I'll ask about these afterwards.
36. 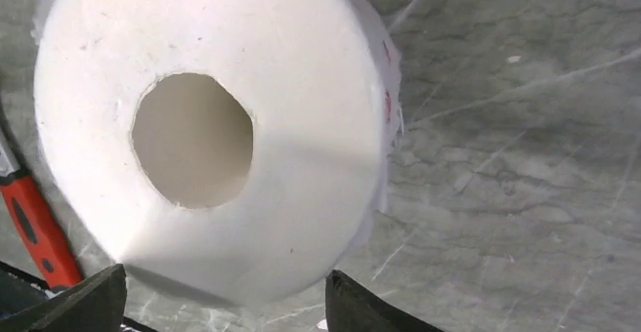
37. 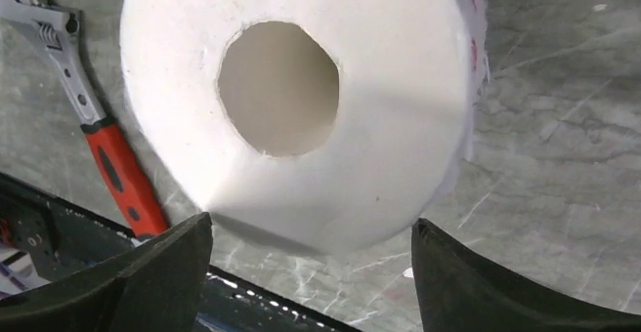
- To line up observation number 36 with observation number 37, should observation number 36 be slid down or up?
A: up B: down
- A
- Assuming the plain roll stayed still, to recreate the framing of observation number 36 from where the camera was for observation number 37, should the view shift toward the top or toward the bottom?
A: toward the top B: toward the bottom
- A
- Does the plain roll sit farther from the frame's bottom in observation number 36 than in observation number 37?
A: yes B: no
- B
